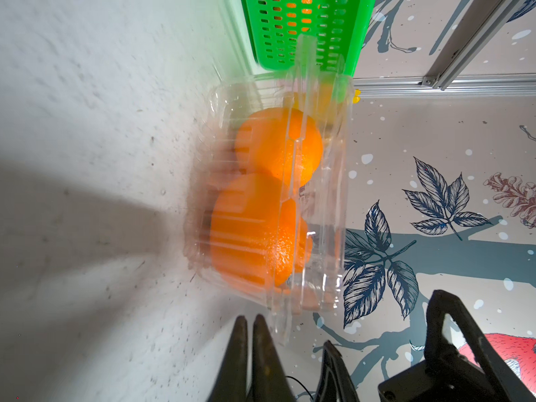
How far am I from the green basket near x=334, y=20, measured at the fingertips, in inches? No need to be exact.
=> Roughly 8in
